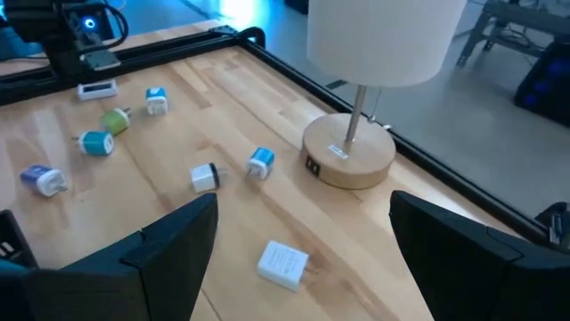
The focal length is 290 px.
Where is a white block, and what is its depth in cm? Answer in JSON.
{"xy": [283, 259], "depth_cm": 31.0}
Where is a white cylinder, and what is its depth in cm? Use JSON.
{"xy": [380, 39], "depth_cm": 26.4}
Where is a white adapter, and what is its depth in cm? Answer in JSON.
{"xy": [95, 90], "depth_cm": 53.0}
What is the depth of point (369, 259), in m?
0.342
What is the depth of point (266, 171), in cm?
41.2
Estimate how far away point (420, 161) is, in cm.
45.4
